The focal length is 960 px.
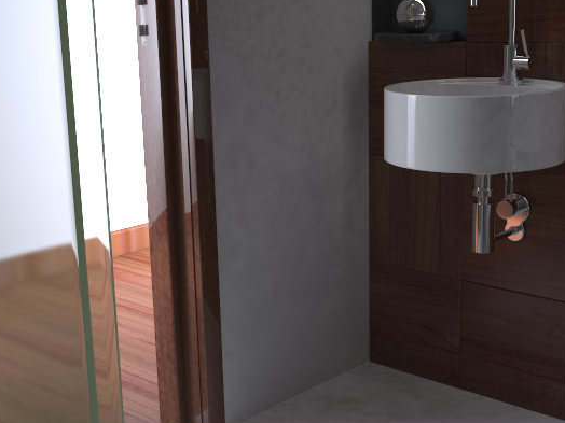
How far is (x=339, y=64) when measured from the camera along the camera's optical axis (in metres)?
2.61

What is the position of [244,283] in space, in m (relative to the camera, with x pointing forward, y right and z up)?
(2.45, -0.10, -0.19)

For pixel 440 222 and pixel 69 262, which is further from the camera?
pixel 440 222

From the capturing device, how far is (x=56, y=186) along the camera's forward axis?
3.60ft

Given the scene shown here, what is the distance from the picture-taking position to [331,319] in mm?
2735

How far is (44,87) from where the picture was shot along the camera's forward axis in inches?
42.0

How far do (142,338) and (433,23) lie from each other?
4.45ft

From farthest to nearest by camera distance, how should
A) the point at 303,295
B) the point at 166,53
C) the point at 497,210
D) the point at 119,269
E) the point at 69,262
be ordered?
the point at 119,269 > the point at 303,295 > the point at 497,210 > the point at 166,53 > the point at 69,262

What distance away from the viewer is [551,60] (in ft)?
7.65

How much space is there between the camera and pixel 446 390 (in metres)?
2.69

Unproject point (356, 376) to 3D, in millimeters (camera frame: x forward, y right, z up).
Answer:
(2793, 214, -481)

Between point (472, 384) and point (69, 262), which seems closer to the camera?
point (69, 262)

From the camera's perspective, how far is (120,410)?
121 centimetres

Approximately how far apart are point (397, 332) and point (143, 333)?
88cm

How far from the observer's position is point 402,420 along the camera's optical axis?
250 cm

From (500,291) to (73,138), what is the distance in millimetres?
1679

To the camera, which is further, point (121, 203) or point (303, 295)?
point (121, 203)

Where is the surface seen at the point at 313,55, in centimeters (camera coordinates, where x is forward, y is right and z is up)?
(252, 8, 41)

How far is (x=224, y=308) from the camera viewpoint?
2405 mm

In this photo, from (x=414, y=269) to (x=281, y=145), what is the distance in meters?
0.56

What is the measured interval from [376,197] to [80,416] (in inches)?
67.1

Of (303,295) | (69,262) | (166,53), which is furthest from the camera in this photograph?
(303,295)

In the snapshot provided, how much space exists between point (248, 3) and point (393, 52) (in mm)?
499
